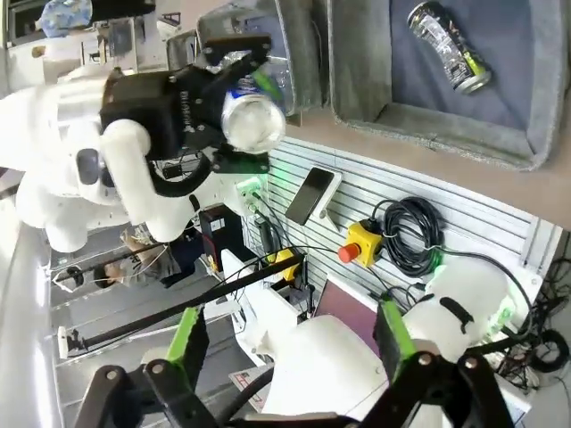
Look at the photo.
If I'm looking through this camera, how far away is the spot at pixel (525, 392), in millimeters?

Approx. 460 millimeters

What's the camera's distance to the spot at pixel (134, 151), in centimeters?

Approx. 21.6 centimeters

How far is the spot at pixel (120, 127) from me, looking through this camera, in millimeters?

Approx. 213 millimeters

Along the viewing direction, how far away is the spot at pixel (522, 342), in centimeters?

Approx. 43.7 centimeters

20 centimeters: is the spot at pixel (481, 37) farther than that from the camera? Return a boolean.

True

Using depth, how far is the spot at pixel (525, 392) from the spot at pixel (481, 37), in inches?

Approx. 26.0 inches

